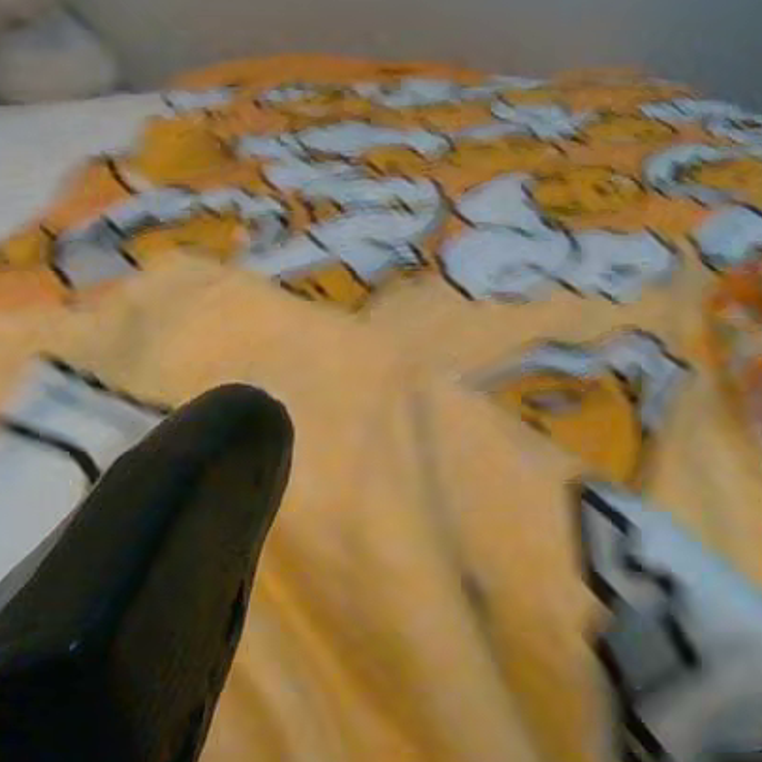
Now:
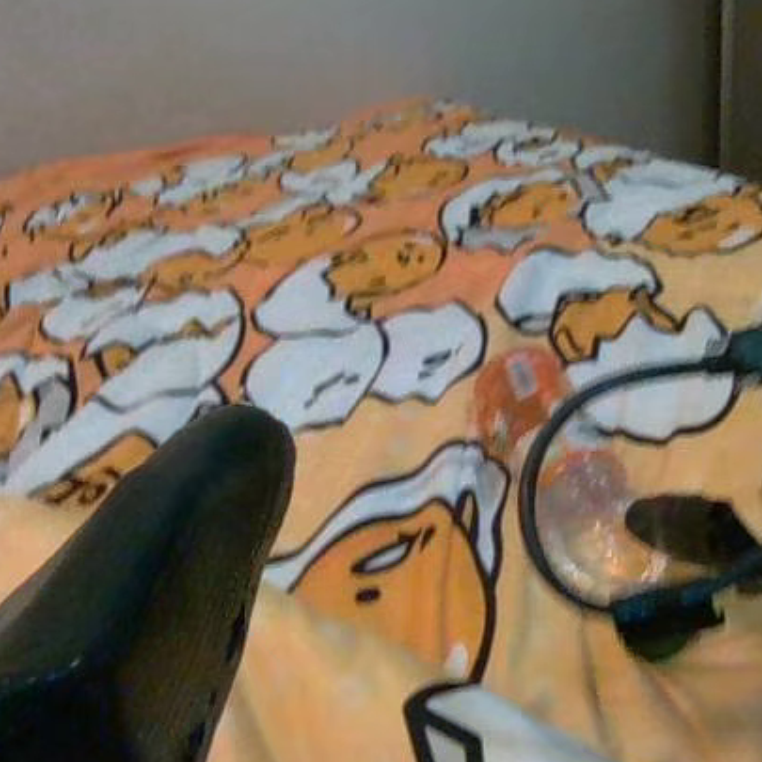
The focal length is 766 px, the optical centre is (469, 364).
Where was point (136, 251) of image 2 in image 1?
[350, 135]
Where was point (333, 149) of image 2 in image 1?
[543, 93]
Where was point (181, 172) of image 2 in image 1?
[398, 84]
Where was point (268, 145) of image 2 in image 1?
[480, 79]
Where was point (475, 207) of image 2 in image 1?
[678, 163]
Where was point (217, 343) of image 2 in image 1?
[416, 217]
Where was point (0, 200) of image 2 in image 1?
[235, 75]
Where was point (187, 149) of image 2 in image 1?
[405, 69]
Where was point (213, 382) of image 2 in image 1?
[410, 244]
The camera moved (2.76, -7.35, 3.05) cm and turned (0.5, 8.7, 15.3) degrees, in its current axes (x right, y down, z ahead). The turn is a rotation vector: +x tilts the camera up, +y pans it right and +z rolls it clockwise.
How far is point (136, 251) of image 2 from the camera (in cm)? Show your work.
Match in image 1: (350, 135)
Lens distortion: small
With the camera's turn undone = (350, 135) rotated by (-0.5, -8.7, -15.3) degrees = (170, 190)
Shift in y = 190 - 251 = -61 px
Pixels from centre = 190 - 364 = -174 px
Depth = (focal length * move down - pixels from centre * move ahead) / shift = (766 * (-7.35) - (-174) * 3.05) / (-61) = (-5630.1 - (-530.7)) / (-61) = -5099.4 / (-61) = 83.6 cm
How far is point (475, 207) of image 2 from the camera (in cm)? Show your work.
Match in image 1: (678, 163)
Lens distortion: small
With the camera's turn undone = (678, 163) rotated by (-0.5, -8.7, -15.3) degrees = (501, 143)
Shift in y = 143 - 207 = -64 px
Pixels from centre = 143 - 364 = -221 px
Depth = (focal length * move down - pixels from centre * move ahead) / shift = (766 * (-7.35) - (-221) * 3.05) / (-64) = (-5630.1 - (-674.05)) / (-64) = -4956.05 / (-64) = 77.4 cm
